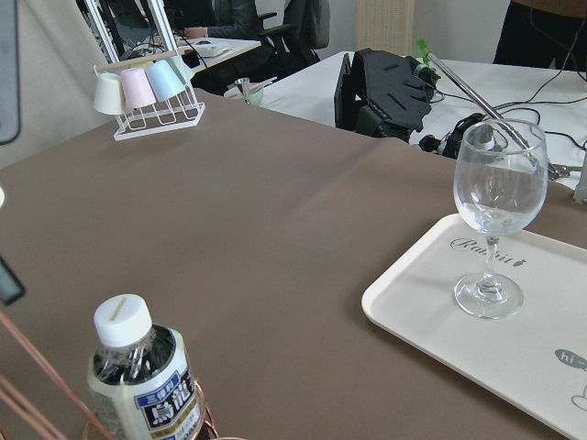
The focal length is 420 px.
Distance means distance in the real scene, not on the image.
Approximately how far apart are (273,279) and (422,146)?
51.2 cm

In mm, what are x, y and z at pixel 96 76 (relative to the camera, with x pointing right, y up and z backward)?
(-484, 348, -1036)

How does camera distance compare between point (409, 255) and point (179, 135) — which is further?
point (179, 135)

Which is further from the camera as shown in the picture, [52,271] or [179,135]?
[179,135]

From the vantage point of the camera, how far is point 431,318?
1.517 ft

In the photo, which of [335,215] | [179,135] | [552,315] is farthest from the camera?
[179,135]

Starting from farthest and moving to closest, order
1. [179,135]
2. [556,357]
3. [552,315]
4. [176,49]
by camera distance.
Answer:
1. [176,49]
2. [179,135]
3. [552,315]
4. [556,357]

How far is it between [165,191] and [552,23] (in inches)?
49.85

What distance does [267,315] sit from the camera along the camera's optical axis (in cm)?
51.4

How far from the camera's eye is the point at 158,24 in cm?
121.2

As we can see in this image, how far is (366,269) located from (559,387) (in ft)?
0.782

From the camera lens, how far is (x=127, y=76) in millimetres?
999

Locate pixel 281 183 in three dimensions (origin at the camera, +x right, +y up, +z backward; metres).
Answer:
(-0.024, 0.063, -0.762)

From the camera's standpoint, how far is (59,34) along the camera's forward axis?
61.62 inches

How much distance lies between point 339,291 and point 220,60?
1821mm

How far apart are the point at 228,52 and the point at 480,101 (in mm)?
1477

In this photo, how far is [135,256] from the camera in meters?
0.672

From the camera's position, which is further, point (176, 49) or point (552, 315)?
point (176, 49)

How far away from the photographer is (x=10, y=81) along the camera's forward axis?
0.455 feet

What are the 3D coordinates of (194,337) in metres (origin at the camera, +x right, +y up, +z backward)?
(-0.120, -0.143, -0.510)

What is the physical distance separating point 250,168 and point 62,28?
4.039ft

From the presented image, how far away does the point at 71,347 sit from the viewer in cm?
53.8

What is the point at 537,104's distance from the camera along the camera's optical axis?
40.66 inches
